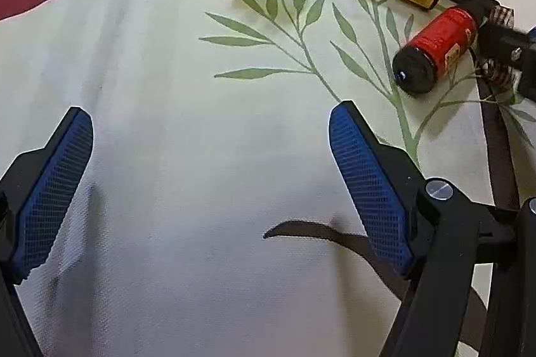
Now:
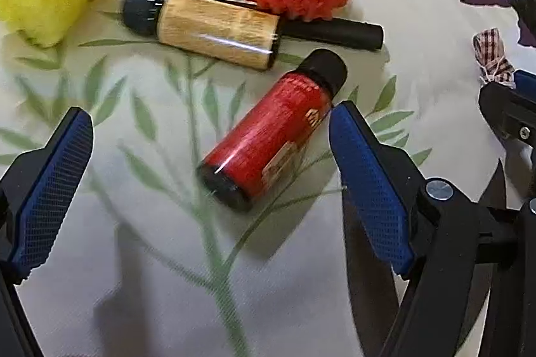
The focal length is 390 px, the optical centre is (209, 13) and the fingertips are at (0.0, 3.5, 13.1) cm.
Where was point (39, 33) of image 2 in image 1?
out of view
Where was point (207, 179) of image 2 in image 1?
[399, 73]
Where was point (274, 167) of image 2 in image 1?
[450, 62]
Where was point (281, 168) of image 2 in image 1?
[451, 68]
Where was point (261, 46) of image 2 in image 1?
out of view
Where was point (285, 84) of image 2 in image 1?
[451, 12]
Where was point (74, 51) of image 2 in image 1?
out of view
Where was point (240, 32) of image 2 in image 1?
out of view
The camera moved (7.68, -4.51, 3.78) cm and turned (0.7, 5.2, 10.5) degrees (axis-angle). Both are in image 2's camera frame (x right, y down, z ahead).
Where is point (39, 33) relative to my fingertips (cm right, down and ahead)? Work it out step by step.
Same point in image 1: out of view, so can't triangulate
Depth by eye: about 16.3 cm
Right of the camera: about -7.6 cm
Down from the camera: about 0.9 cm
From the fingertips = (right, down, depth) - fingertips = (-7.6, 0.9, 16.3) - (0.0, 3.5, 13.1) = (-7.6, -2.6, 3.2) cm
Would closing now pinch that exact spot? no
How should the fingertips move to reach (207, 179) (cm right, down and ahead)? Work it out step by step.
Same point in image 1: (399, 73)
Lens distortion: too large to triangulate
Depth by eye: about 11.9 cm
Right of the camera: about -0.1 cm
Down from the camera: about 5.4 cm
From the fingertips = (right, down, depth) - fingertips = (-0.1, 5.4, 11.9) - (0.0, 3.5, 13.1) = (-0.1, 1.9, -1.2) cm
Would closing now pinch that exact spot? maybe
